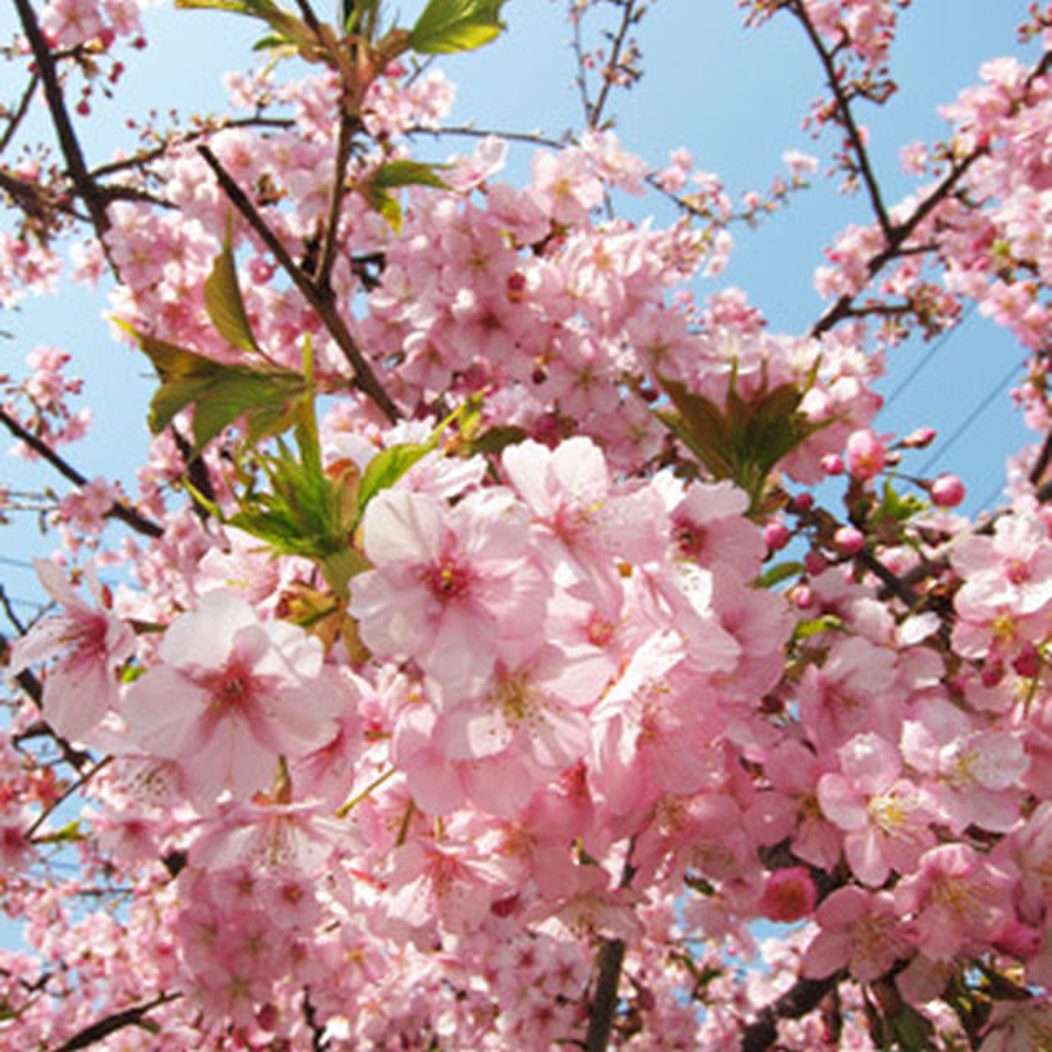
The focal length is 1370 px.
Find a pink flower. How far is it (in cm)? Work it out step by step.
Location: (230, 697)
Edges: (132, 738), (321, 659)
Apparent size = sqrt((321 - 132)^2 + (738 - 659)^2) = 205 px
Real size ≈ 3.3 cm
Depth = focal length * real size / apparent size = 1370 * 3.3 / 205 = 22.1 cm
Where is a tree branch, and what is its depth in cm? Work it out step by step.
Location: (306, 291)
Edges: (201, 147), (398, 419)
Apparent size = sqrt((398 - 201)^2 + (419 - 147)^2) = 336 px
Real size ≈ 7.8 cm
Depth = focal length * real size / apparent size = 1370 * 7.8 / 336 = 31.8 cm
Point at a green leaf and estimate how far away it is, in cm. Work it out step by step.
Location: (219, 392)
Edges: (119, 322), (295, 411)
Apparent size = sqrt((295 - 119)^2 + (411 - 322)^2) = 197 px
Real size ≈ 3.8 cm
Depth = focal length * real size / apparent size = 1370 * 3.8 / 197 = 26.4 cm
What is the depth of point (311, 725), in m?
0.23
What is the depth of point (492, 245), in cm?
38.2
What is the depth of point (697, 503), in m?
0.25
